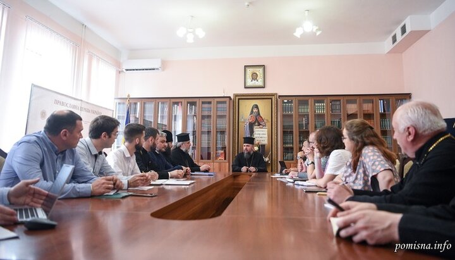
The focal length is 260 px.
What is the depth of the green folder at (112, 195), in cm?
152.0
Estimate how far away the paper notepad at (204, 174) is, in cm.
356.1
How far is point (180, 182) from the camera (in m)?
2.207
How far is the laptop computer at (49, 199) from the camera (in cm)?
102.0
